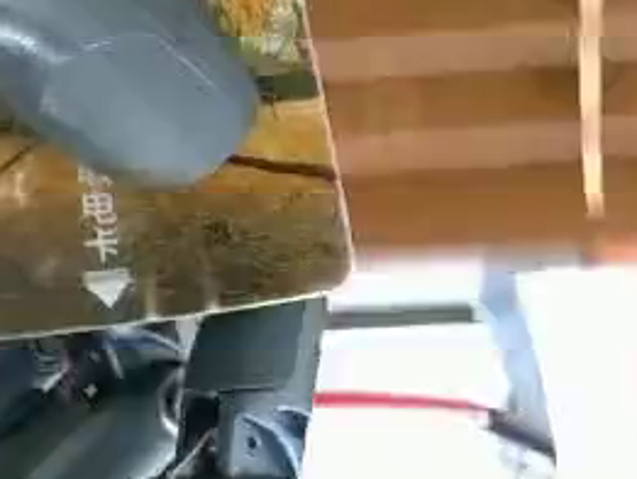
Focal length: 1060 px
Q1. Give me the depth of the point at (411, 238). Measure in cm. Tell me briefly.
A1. Along the camera's viewing axis, the point at (411, 238) is 25.5 cm out.

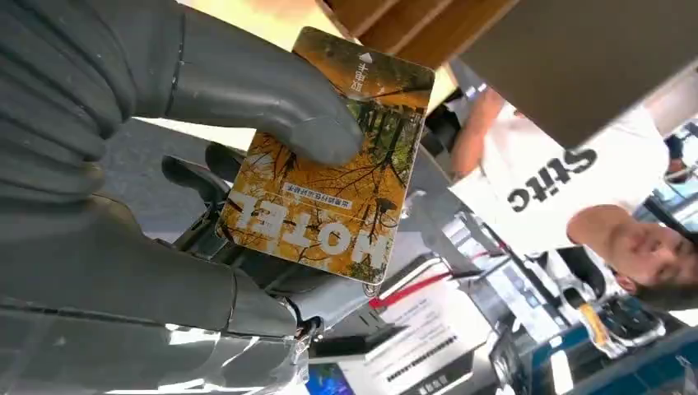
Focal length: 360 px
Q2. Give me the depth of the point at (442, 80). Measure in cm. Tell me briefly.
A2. Along the camera's viewing axis, the point at (442, 80) is 60.3 cm out.

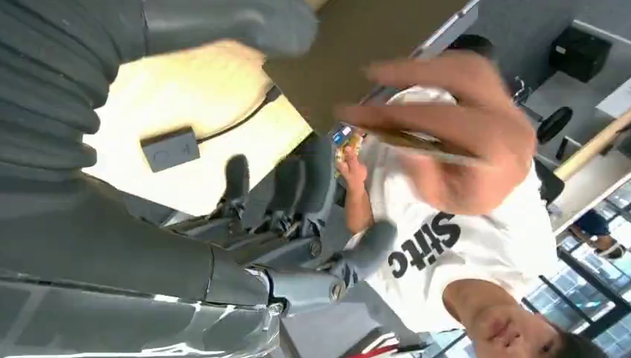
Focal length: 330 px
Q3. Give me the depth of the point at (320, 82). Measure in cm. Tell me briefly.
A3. Along the camera's viewing axis, the point at (320, 82) is 27.6 cm out.

